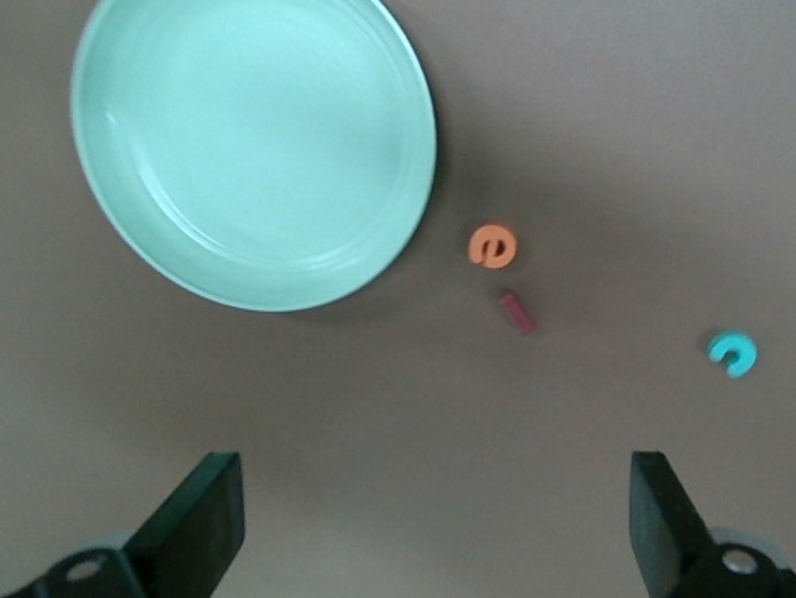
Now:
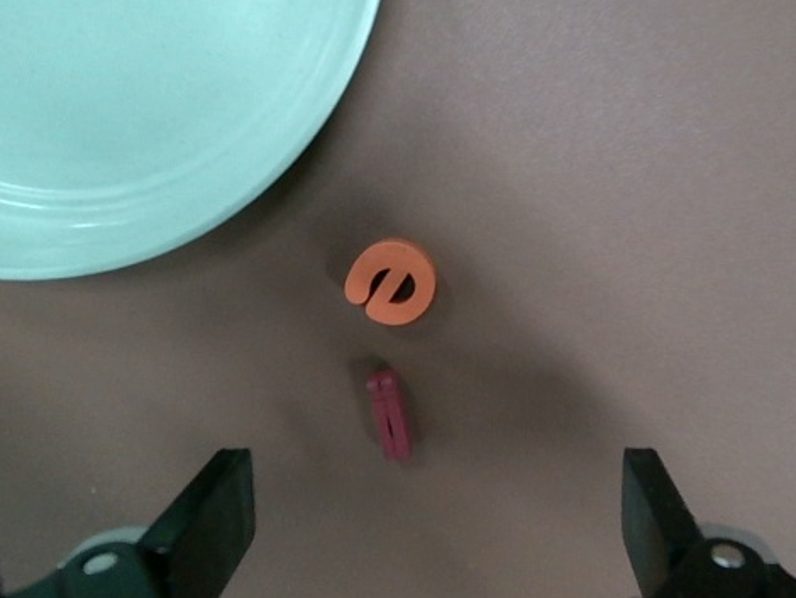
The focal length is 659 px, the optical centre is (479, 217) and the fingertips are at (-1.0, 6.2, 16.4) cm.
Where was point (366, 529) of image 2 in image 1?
[524, 374]
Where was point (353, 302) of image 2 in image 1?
[476, 262]
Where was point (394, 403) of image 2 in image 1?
[517, 306]
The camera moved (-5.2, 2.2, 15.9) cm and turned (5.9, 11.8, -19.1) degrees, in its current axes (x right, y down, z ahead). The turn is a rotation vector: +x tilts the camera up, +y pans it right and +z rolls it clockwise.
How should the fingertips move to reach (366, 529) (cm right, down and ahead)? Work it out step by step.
In image 1: (524, 374)
Lens distortion: small
Without the rotation = (524, 374) rotated by (-5.9, -11.8, 19.1) degrees = (321, 433)
Disparity in y = 433 − 529 = -96 px
Pixels from centre = 433 − 217 = 216 px
Depth = (focal length × move down − pixels from centre × move ahead) ÷ disparity = (659 × 2.2 − 216 × 15.9) ÷ (-96) = (1449.8 − 3434.4) ÷ (-96) = -1984.6 ÷ (-96) = 20.7 cm
Right of the camera = (x − centre x) × depth ÷ focal length = (366 − 479) × 20.7 ÷ 659 = -3.5 cm
Down from the camera = (y − centre y) × depth ÷ focal length = (529 − 217) × 20.7 ÷ 659 = 9.8 cm
From the fingertips = (right, down, depth) − fingertips = (-3.5, 9.8, 20.7) − (-1.0, 6.2, 16.4) = (-2.5, 3.6, 4.3) cm
Is that point where the fingertips would close? no
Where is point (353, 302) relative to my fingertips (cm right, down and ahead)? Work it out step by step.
In image 1: (476, 262)
Lens distortion: small
Without the rotation = (476, 262) rotated by (-5.9, -11.8, 19.1) degrees = (313, 305)
Disparity in x = 313 − 353 = -40 px
Pixels from centre = 313 − 479 = -166 px
Depth = (focal length × move right − pixels from centre × move ahead) ÷ disparity = (659 × (-5.2) − (-166) × 15.9) ÷ (-40) = (-3426.8 − (-2639.4)) ÷ (-40) = -787.4 ÷ (-40) = 19.7 cm
Right of the camera = (x − centre x) × depth ÷ focal length = (353 − 479) × 19.7 ÷ 659 = -3.8 cm
Down from the camera = (y − centre y) × depth ÷ focal length = (302 − 217) × 19.7 ÷ 659 = 2.5 cm
From the fingertips = (right, down, depth) − fingertips = (-3.8, 2.5, 19.7) − (-1.0, 6.2, 16.4) = (-2.8, -3.7, 3.3) cm
Is that point where the fingertips would close? no
